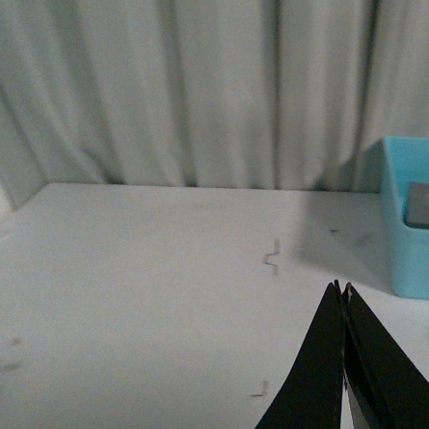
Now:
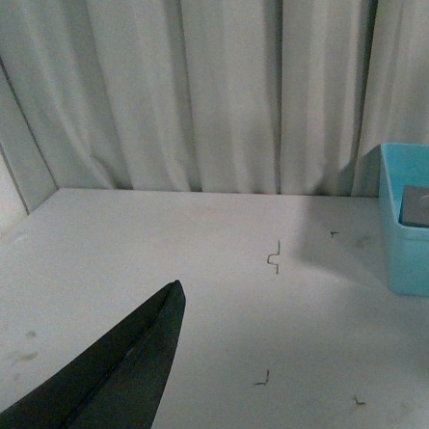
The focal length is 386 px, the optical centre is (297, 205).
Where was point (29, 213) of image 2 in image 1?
[16, 209]
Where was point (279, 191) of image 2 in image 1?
[277, 186]
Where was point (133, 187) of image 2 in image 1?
[125, 182]
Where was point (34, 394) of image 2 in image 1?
on the gripper
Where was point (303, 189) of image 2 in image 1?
[302, 184]
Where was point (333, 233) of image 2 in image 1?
[333, 231]
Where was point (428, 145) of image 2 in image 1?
out of view
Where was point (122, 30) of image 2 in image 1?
[111, 17]
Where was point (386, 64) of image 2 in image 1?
[390, 54]
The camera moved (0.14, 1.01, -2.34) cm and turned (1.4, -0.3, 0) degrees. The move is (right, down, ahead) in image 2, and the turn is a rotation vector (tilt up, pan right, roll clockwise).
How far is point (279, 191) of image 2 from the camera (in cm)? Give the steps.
Match in image 1: (277, 186)
Lens distortion: small
Corrected for the turn = (277, 186) rotated by (-1.4, 0.3, 0) degrees = (279, 195)
Shift in y = 195 - 191 = 4 px, too small to triangulate
Depth by eye ≈ 66.9 cm
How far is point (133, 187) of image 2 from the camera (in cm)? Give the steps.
Match in image 1: (125, 182)
Lens distortion: small
Corrected for the turn = (125, 182) rotated by (-1.4, 0.3, 0) degrees = (128, 191)
Shift in x = 128 - 133 = -5 px, too small to triangulate
Depth by eye ≈ 66.2 cm
